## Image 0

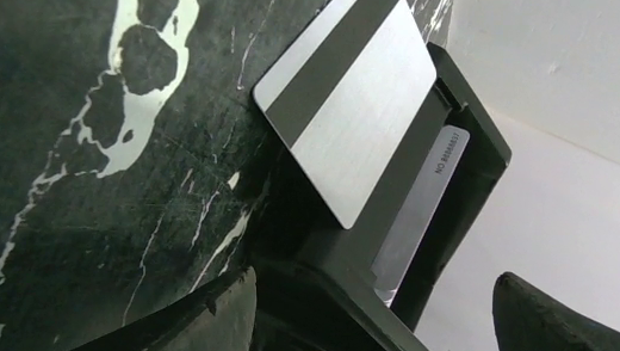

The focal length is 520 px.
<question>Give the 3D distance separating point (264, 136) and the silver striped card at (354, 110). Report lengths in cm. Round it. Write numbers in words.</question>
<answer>three centimetres</answer>
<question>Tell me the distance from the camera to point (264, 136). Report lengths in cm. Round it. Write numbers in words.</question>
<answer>sixteen centimetres</answer>
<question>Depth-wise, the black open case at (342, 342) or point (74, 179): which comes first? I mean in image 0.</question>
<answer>point (74, 179)</answer>
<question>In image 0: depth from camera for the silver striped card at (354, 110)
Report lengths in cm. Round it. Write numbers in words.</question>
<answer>seventeen centimetres</answer>
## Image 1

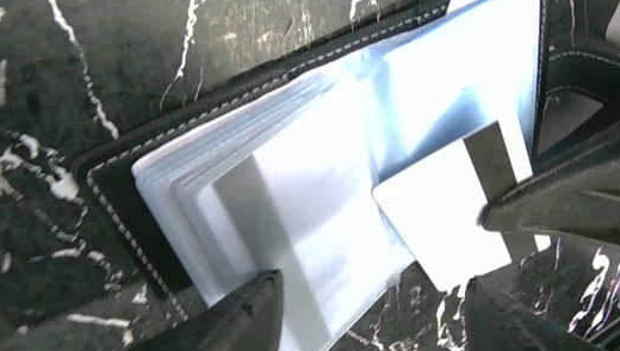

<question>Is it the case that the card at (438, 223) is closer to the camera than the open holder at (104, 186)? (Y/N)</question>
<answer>N</answer>
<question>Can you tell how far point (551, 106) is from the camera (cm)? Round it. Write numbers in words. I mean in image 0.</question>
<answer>fifty-four centimetres</answer>
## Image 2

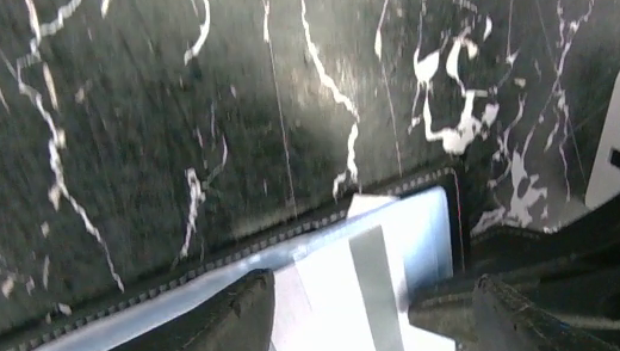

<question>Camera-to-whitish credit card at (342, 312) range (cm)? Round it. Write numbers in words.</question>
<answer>eighteen centimetres</answer>
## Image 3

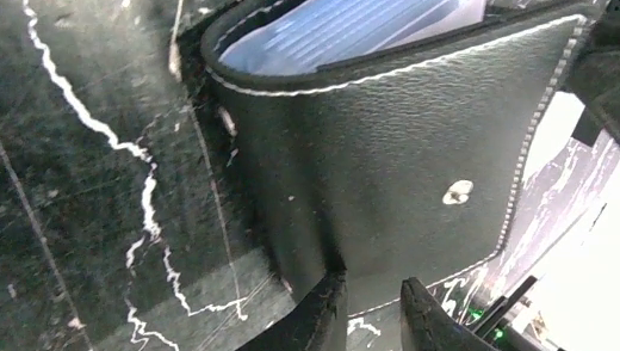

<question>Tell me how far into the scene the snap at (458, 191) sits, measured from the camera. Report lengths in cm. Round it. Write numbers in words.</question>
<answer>thirteen centimetres</answer>
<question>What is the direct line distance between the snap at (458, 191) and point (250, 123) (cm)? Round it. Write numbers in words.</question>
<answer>six centimetres</answer>
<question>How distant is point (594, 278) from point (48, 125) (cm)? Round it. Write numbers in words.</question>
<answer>eighty-two centimetres</answer>
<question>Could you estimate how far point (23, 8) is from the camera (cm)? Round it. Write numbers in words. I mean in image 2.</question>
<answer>twelve centimetres</answer>
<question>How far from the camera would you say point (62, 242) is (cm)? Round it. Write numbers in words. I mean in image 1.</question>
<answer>fourteen centimetres</answer>
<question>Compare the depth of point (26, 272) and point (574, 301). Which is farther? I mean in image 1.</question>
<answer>point (574, 301)</answer>
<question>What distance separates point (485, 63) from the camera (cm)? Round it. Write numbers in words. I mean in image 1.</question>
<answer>seventeen centimetres</answer>
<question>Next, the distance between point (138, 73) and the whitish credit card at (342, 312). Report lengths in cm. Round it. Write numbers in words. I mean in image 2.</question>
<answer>ten centimetres</answer>
